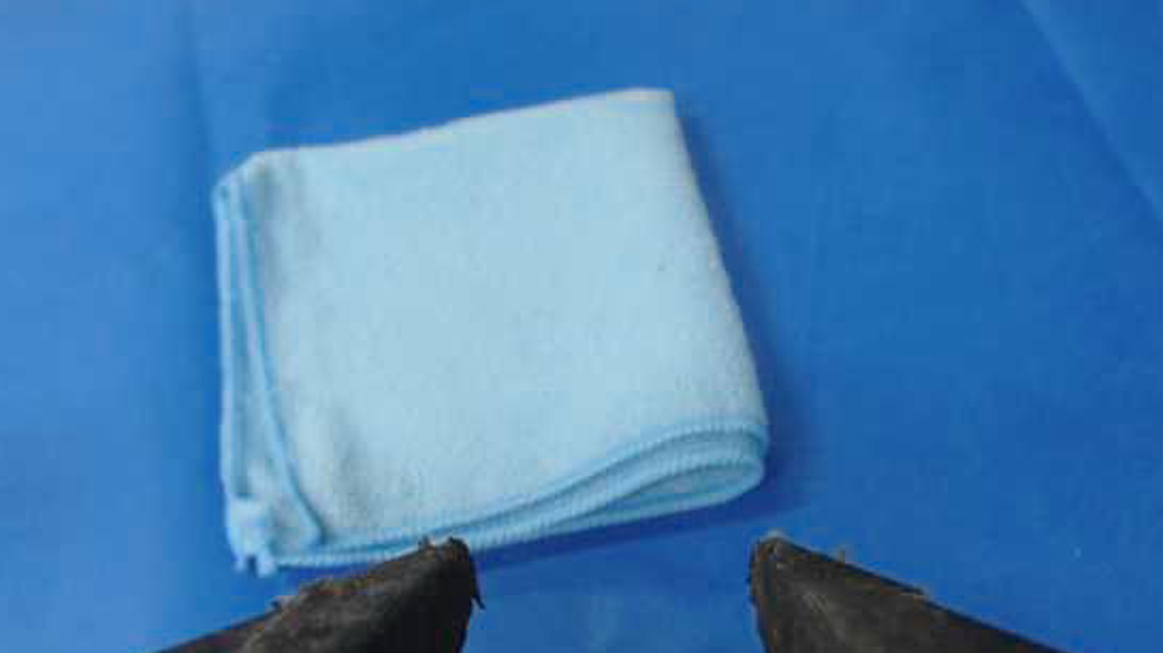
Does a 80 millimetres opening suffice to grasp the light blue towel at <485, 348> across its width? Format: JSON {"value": false}
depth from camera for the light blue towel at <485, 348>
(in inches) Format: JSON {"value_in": 15.3}
